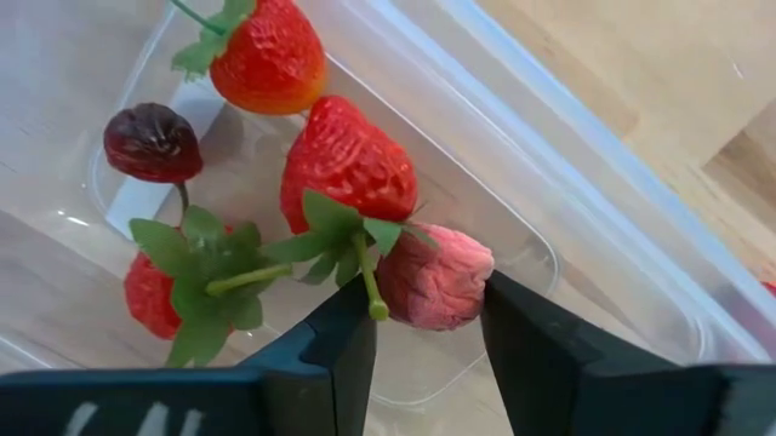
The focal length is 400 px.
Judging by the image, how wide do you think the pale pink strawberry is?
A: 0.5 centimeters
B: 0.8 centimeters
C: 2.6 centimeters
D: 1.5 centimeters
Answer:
C
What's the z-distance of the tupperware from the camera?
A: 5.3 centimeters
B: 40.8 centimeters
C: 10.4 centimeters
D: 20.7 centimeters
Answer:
C
